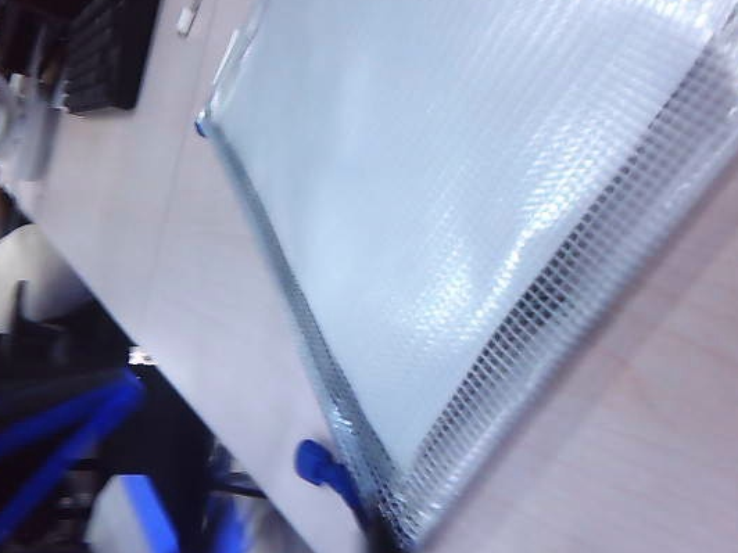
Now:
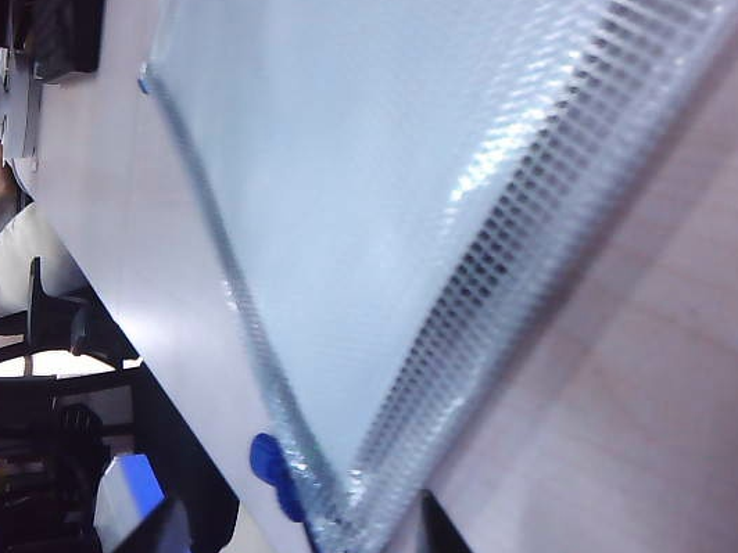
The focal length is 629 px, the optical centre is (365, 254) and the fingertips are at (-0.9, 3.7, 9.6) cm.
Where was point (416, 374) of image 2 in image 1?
[482, 378]
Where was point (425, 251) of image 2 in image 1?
[494, 281]
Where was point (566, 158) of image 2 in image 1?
[620, 218]
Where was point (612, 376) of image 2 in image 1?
[644, 382]
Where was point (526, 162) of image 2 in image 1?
[586, 219]
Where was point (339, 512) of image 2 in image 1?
[396, 497]
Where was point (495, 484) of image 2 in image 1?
[541, 470]
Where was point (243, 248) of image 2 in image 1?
[303, 275]
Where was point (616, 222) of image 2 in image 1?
[651, 269]
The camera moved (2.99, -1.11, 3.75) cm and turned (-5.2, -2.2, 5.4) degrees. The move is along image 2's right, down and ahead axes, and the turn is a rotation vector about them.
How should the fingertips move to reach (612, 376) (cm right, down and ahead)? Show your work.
Same point in image 1: (644, 382)
Lens distortion: small
Corrected for the turn = (644, 382) rotated by (5.2, 2.2, -5.4) degrees = (678, 297)
Disparity in y = 297 - 376 = -79 px
Pixels from centre = 297 - 254 = 43 px
Depth = (focal length * move down - pixels from centre * move ahead) / disparity = (629 * (-1.11) - 43 * 3.75) / (-79) = (-698.19 - 161.25) / (-79) = -859.44 / (-79) = 10.9 cm
Right of the camera = (x - centre x) * depth / focal length = (612 - 365) * 10.9 / 629 = 4.3 cm
Down from the camera = (y - centre y) * depth / focal length = (376 - 254) * 10.9 / 629 = 2.1 cm
From the fingertips = (right, down, depth) - fingertips = (4.3, 2.1, 10.9) - (-0.9, 3.7, 9.6) = (5.2, -1.6, 1.3) cm
Between the fingers? no
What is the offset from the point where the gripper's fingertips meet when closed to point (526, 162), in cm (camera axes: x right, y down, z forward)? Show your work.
Same point in image 1: (586, 219)
Lens distortion: small
Corrected for the turn = (586, 219) rotated by (5.2, 2.2, -5.4) degrees = (609, 138)
Disparity in x = 609 - 526 = 83 px
Pixels from centre = 609 - 365 = 244 px
Depth = (focal length * move right - pixels from centre * move ahead) / disparity = (629 * 2.99 - 244 * 3.75) / 83 = (1880.71 - 915) / 83 = 965.71 / 83 = 11.6 cm
Right of the camera = (x - centre x) * depth / focal length = (526 - 365) * 11.6 / 629 = 3.0 cm
Down from the camera = (y - centre y) * depth / focal length = (162 - 254) * 11.6 / 629 = -1.7 cm
From the fingertips = (right, down, depth) - fingertips = (3.0, -1.7, 11.6) - (-0.9, 3.7, 9.6) = (3.9, -5.4, 2.0) cm
Between the fingers? no
